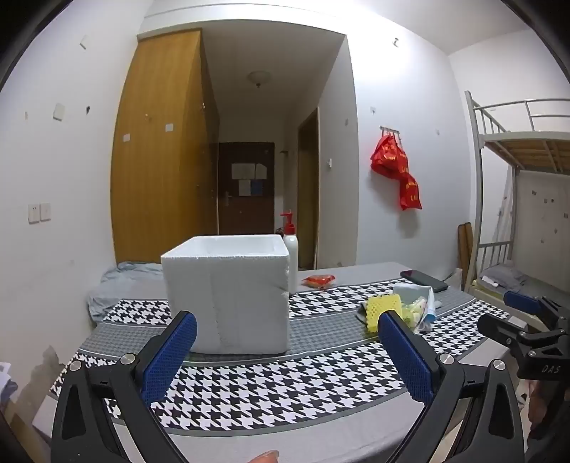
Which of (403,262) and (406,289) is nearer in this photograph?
(406,289)

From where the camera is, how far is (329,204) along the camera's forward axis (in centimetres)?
205.3

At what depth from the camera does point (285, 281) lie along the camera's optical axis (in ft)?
0.958

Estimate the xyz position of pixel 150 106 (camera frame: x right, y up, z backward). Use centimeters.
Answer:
(-100.3, 104.1, -113.3)

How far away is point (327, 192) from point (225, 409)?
2052 millimetres

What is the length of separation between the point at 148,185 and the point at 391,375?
1.638 meters

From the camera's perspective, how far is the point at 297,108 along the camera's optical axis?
2816 millimetres

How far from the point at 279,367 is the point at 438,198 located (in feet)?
6.932

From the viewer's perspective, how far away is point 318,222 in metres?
2.349

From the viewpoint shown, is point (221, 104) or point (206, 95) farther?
point (221, 104)

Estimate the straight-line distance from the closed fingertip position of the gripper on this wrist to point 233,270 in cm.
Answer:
16.3

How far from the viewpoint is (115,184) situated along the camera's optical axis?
1.204m

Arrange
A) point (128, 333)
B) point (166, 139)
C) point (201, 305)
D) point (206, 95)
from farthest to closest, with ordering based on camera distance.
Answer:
point (206, 95), point (166, 139), point (128, 333), point (201, 305)

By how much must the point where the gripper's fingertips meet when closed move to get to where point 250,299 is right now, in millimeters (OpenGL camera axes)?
(-48, -35, -159)

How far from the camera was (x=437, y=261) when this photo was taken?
1826mm

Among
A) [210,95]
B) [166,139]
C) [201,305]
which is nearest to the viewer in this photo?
[201,305]

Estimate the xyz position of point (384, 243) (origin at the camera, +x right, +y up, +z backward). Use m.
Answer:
(0.776, 0.035, -1.628)

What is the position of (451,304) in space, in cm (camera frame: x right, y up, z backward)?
(41.4, -14.2, -42.3)

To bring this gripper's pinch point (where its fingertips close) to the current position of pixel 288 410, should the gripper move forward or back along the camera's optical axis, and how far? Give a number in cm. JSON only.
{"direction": "forward", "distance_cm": 7.8}

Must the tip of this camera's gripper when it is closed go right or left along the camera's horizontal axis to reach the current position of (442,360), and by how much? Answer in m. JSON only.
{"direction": "right", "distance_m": 0.061}

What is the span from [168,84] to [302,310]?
5.801 ft

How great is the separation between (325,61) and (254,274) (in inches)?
98.62

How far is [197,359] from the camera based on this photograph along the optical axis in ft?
0.954

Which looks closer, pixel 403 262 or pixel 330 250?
pixel 403 262

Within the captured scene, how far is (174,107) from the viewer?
1186 millimetres

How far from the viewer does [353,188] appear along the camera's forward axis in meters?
1.585

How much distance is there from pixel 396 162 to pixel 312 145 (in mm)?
1420
